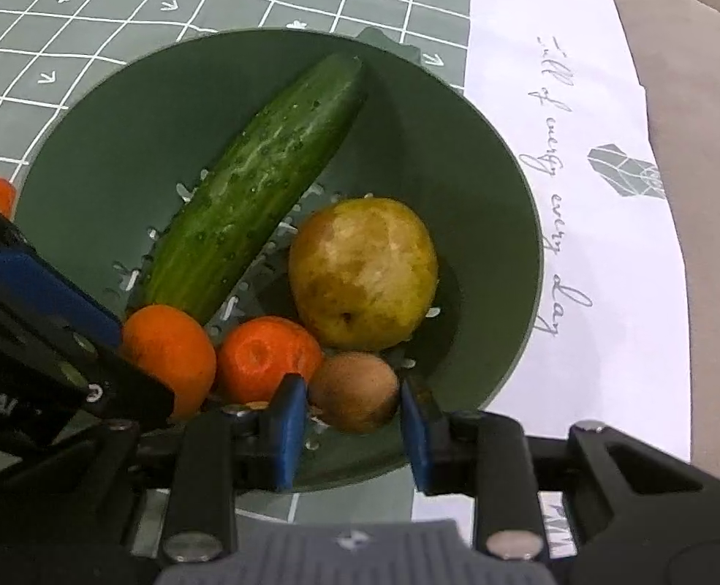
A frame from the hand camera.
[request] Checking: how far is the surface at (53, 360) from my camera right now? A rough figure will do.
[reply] Maybe 9 centimetres.
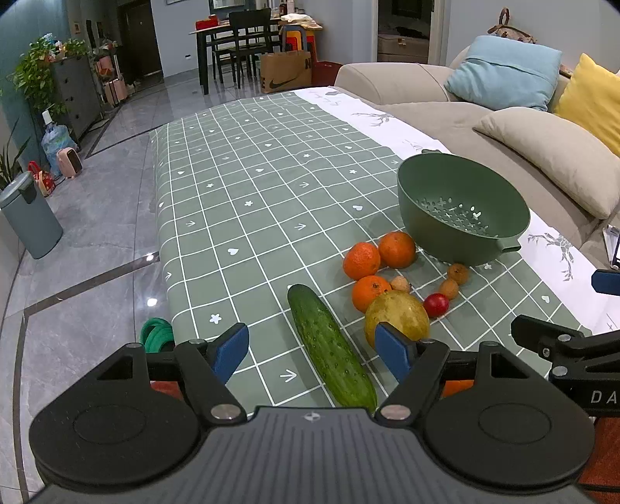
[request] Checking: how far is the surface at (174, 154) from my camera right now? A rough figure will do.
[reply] Maybe 61 centimetres.
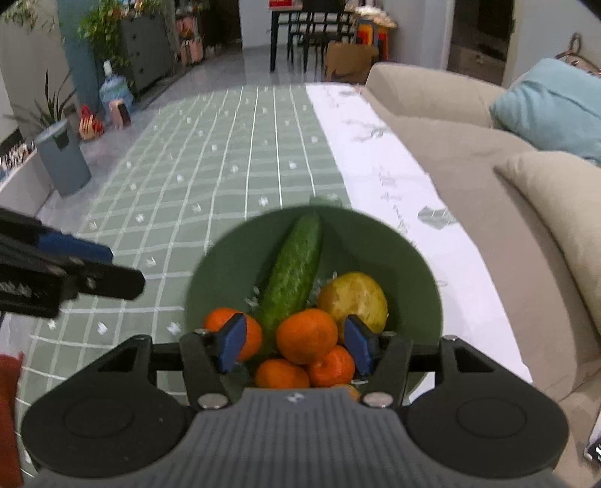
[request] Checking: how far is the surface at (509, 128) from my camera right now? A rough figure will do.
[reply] Maybe 63 centimetres.
